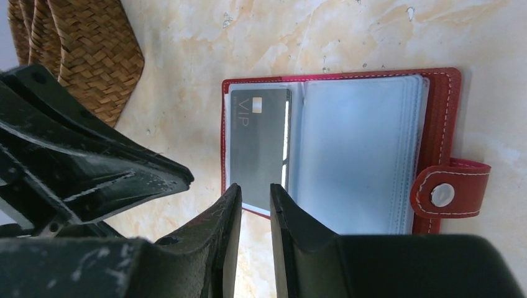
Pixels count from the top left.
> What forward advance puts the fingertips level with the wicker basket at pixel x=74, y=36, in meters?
Approx. 0.175 m.
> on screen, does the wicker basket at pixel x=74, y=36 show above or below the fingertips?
Above.
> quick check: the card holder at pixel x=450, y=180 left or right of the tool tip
Right.
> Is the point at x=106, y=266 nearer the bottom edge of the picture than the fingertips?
Yes.
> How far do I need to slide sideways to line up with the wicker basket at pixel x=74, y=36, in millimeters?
Left by 182 mm.
